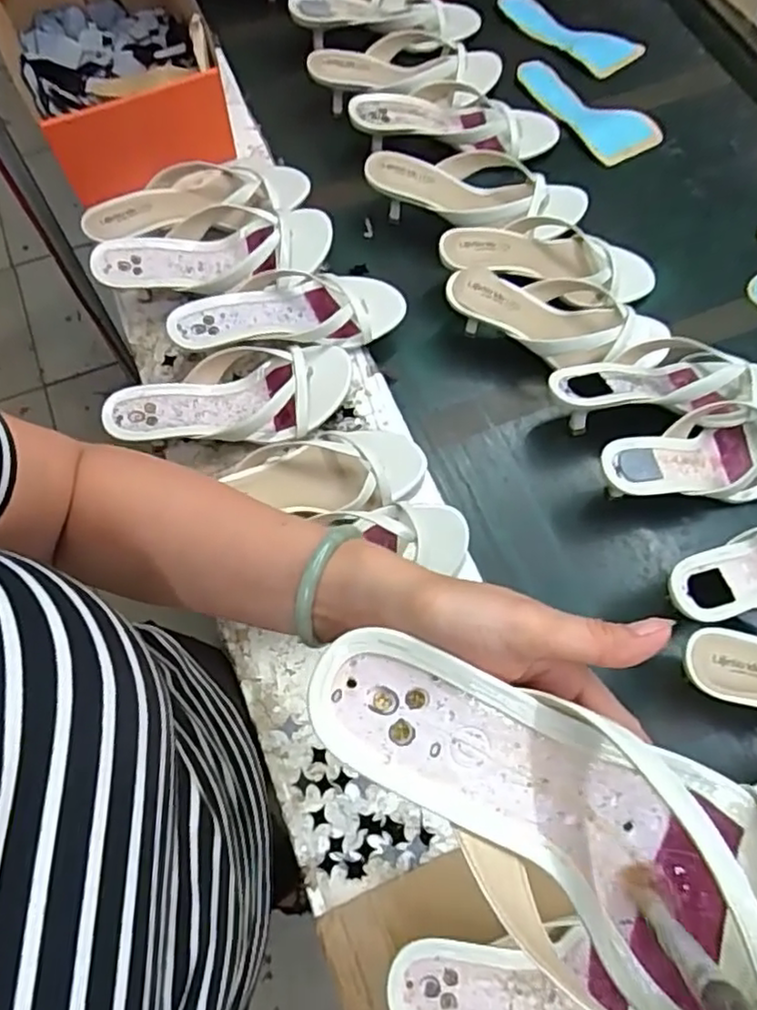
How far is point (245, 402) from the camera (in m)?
0.59
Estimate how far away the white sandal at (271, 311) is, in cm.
65.7
